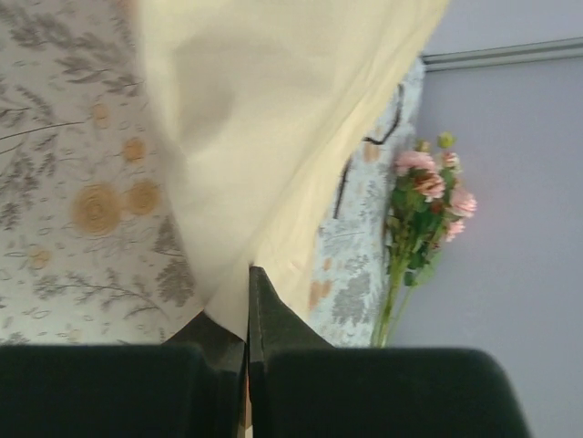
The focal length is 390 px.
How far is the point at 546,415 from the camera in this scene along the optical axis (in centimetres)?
80.2

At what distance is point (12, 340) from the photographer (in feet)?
0.780

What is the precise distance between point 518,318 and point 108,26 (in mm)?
883

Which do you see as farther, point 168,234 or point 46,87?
point 168,234

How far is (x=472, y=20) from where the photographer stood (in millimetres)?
743

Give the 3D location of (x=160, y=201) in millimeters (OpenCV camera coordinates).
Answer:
(-112, -15, 327)

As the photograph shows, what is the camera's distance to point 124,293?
30.5 centimetres

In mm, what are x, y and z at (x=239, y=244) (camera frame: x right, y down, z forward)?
(-23, 11, 170)

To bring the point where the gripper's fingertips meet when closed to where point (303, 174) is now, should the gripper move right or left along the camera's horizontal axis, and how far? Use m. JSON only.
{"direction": "right", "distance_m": 0.021}

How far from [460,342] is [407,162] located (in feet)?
1.381

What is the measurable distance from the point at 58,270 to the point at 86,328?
0.052m

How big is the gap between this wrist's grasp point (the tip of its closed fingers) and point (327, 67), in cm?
10.0

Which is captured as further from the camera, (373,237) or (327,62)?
(373,237)

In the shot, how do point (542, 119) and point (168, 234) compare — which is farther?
point (542, 119)

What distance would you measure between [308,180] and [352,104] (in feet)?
0.142

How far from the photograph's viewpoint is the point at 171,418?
30 mm

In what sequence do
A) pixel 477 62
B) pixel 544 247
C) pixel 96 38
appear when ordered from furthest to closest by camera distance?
1. pixel 477 62
2. pixel 544 247
3. pixel 96 38

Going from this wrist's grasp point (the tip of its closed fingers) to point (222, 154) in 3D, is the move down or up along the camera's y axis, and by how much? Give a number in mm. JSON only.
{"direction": "up", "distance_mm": 47}

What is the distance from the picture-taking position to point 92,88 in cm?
26.4

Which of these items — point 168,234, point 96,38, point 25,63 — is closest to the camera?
point 25,63

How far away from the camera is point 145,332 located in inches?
12.92

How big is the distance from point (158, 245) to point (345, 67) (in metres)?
0.221

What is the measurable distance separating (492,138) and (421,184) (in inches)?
9.25

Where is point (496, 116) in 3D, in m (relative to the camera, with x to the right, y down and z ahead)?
(0.431, -0.216, 0.864)

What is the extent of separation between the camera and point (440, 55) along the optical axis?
901mm

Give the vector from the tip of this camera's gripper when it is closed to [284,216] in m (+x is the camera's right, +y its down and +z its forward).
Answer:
(0.012, -0.021, 0.035)

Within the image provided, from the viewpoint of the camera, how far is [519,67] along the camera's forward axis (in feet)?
2.772
